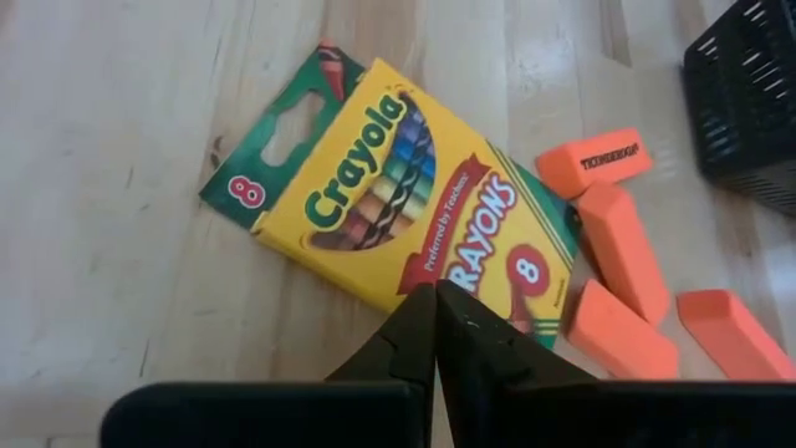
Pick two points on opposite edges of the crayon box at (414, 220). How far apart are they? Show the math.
True size: about 9.9 cm
Edge pixels: (307, 140), (558, 328)
Size in the image = sqrt((558 - 307)^2 + (328 - 140)^2) = 314 px
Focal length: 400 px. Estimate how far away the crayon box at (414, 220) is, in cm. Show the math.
Depth = focal length * true size / size in the image = 400 * 9.9 / 314 = 12.6 cm
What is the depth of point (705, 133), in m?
0.214
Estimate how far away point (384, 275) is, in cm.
11.1
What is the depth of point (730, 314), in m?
0.160
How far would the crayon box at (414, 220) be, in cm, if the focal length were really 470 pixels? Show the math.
Depth = focal length * true size / size in the image = 470 * 9.9 / 314 = 14.8 cm
